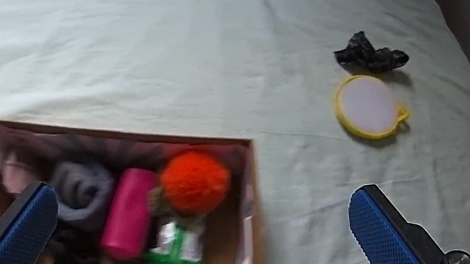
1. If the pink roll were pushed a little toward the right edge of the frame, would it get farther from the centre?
no
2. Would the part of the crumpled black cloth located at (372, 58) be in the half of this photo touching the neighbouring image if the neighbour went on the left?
no
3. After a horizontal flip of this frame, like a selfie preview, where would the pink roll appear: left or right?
right
